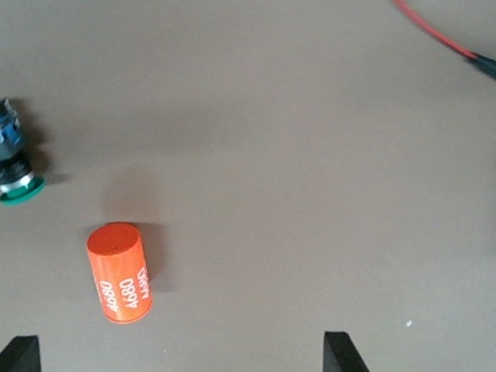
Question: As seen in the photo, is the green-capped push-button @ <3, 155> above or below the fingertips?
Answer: above

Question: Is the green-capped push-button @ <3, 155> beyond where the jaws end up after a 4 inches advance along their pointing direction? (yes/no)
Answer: yes

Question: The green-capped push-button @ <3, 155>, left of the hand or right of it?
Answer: left

